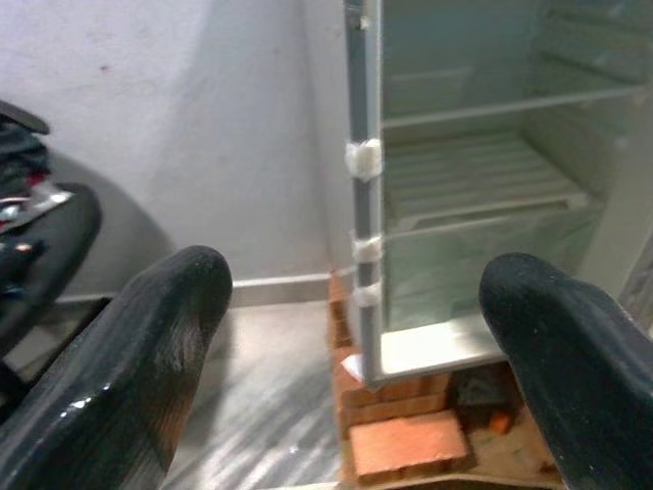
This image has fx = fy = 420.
In camera coordinates, the spot at pixel (432, 446) has a depth of 77.3 cm.
The spot at pixel (169, 360) lies at a distance from the spot at pixel (432, 446) of about 81.8 cm.
The camera sees the spot at pixel (353, 473) at a depth of 76.1 cm.
Straight-line distance, the spot at pixel (65, 208) to the spot at pixel (282, 387): 57.8 cm.
Comparing the spot at pixel (26, 294) with the spot at pixel (282, 387), the nearer to the camera is the spot at pixel (26, 294).
From the camera's viewpoint, the farther of the spot at pixel (169, 360) and the spot at pixel (10, 259) is the spot at pixel (10, 259).
